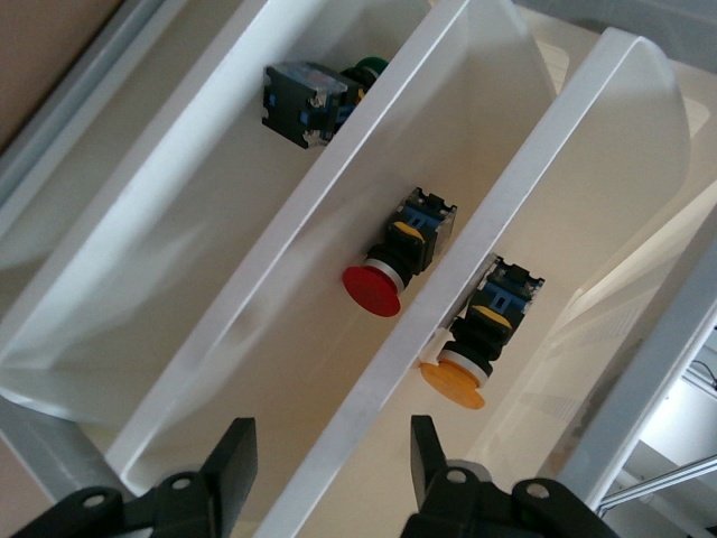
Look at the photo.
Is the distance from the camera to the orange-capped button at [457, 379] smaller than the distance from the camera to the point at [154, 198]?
nope

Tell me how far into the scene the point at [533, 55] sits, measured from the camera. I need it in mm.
201 mm

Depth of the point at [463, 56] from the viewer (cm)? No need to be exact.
21 cm

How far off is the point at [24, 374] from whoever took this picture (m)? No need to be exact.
0.19 m

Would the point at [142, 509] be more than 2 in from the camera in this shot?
yep

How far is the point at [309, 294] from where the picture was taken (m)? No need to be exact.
0.22 m

